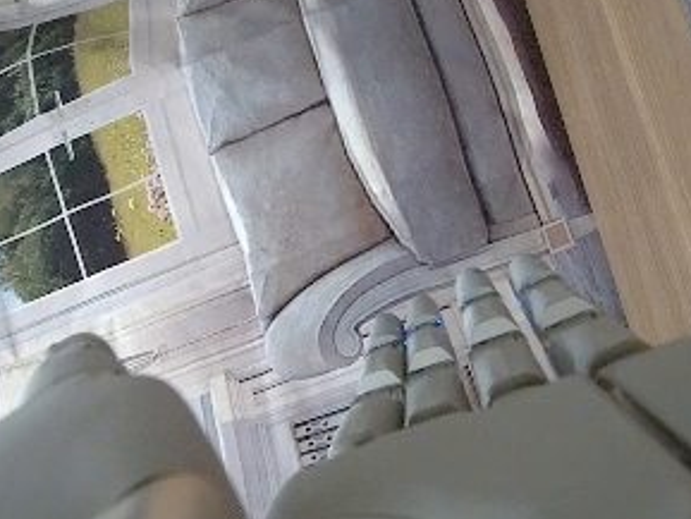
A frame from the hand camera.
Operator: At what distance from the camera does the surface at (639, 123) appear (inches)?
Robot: 14.8 inches
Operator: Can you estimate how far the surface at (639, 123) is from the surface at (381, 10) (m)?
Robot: 0.335 metres
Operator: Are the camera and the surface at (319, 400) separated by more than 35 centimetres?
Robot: yes
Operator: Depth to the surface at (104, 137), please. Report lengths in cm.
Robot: 63.7 centimetres
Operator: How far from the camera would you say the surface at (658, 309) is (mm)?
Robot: 424 millimetres
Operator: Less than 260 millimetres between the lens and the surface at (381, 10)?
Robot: no
